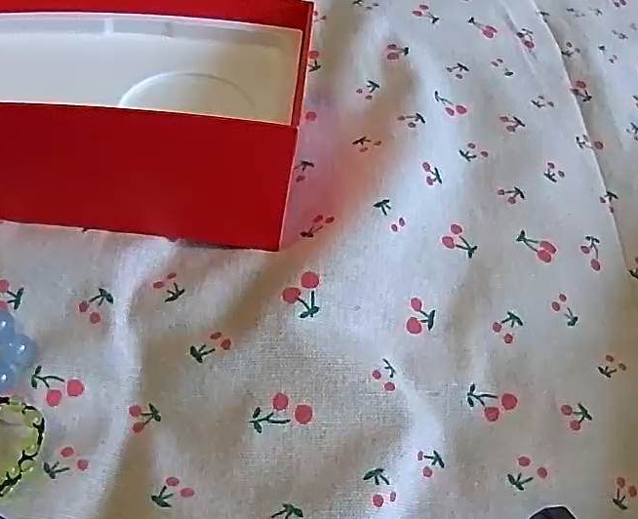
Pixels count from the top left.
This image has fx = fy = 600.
**Question:** Compute the depth of pixel <494, 252> in camera coordinates. Give it in cm.
**Answer:** It's roughly 23.9 centimeters from the lens.

**Question:** Compared to pixel <35, 146>, how much farther from the lens is pixel <180, 36>? Give it in cm.
**Answer:** Around 5.1 centimeters deeper.

**Question:** How far from the camera would you say pixel <95, 298> is? Give it in cm.
**Answer:** Maybe 19.9 centimeters.

**Question:** In the actual world, pixel <95, 298> is how far from pixel <321, 385>? Give it in cm.
**Answer:** Looks like 8.4 centimeters.

**Question:** Is pixel <321, 385> out past 24 centimeters from the camera?
**Answer:** no

